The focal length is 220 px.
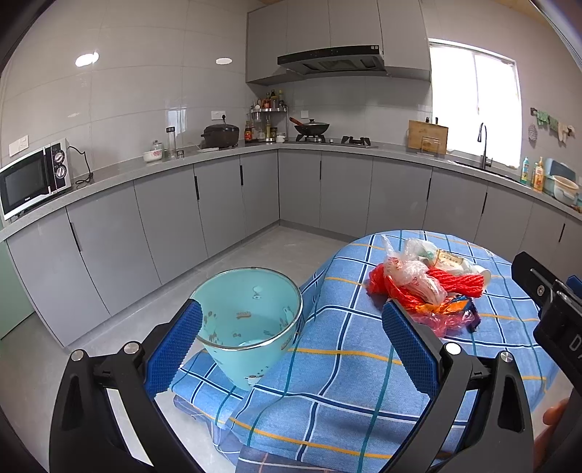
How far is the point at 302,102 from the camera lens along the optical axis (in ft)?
6.747

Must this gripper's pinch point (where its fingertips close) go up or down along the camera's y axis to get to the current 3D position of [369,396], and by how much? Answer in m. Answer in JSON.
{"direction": "down", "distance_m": 0.154}

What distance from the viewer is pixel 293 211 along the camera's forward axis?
78.86 inches

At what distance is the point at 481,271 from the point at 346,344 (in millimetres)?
316

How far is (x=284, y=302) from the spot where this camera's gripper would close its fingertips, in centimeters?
36.4

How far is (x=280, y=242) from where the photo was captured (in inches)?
74.09

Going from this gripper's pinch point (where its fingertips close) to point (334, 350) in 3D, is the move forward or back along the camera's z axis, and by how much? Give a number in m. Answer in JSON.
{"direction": "forward", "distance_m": 0.164}

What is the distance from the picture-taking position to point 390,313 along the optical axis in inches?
3.80

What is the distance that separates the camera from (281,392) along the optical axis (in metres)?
0.297

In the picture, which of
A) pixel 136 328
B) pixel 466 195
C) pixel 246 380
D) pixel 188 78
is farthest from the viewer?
pixel 188 78

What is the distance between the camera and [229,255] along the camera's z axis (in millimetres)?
1684

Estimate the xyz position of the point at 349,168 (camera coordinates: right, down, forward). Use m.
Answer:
(0.424, -0.521, 1.562)

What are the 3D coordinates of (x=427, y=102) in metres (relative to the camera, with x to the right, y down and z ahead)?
(1.197, -1.203, 1.424)

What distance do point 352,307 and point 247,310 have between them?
0.915 ft

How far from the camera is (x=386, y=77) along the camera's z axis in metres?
1.517

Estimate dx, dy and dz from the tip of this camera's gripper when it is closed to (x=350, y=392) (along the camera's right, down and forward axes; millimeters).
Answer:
(73, 154, 93)

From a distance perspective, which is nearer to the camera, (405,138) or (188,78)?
(188,78)

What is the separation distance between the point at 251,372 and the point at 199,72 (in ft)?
7.059

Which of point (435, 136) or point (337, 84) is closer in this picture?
point (435, 136)

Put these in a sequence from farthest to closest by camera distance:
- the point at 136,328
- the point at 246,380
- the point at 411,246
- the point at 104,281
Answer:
the point at 136,328 → the point at 104,281 → the point at 246,380 → the point at 411,246

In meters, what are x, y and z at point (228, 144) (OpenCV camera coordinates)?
(-0.491, -0.740, 1.593)

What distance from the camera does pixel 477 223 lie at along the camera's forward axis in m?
1.154

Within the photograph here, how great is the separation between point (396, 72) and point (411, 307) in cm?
194.6

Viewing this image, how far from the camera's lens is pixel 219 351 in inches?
12.27

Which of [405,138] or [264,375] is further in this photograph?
[405,138]

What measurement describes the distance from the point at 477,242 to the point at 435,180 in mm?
554

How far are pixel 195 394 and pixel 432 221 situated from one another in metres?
1.625
